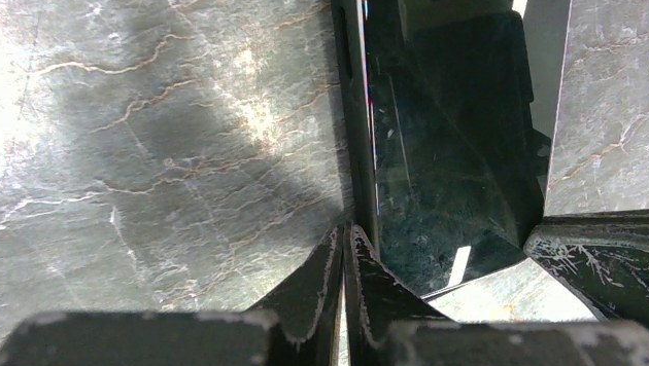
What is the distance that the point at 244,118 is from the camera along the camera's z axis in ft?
0.413

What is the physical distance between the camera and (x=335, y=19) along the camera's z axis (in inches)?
4.94

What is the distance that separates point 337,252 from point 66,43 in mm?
80

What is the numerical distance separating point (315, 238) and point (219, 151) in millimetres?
44

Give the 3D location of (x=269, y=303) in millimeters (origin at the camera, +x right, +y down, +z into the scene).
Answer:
(-10, 23, 84)

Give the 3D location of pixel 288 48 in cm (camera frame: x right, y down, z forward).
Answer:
(-1.0, -3.7, 12.4)

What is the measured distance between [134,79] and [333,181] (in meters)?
0.065

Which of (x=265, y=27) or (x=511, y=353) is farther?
(x=265, y=27)

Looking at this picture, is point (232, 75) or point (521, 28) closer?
point (232, 75)

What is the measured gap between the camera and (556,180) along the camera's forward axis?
191 mm

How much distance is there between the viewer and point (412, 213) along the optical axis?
150mm

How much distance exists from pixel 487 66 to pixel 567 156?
0.073 m

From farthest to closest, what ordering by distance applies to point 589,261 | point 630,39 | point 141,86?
point 630,39, point 589,261, point 141,86

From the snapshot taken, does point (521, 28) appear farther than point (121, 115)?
Yes

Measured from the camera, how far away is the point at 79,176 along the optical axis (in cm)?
11.4

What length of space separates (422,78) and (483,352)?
11.5 cm

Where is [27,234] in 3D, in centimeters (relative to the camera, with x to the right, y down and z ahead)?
(-7.4, 1.3, 11.4)

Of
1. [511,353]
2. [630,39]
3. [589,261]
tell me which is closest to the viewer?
[511,353]

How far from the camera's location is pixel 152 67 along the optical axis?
4.41 inches

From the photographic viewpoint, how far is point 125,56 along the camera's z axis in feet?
0.356

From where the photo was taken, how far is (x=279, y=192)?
0.138m

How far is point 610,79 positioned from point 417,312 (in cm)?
16.4

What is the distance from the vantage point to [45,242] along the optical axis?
116 mm
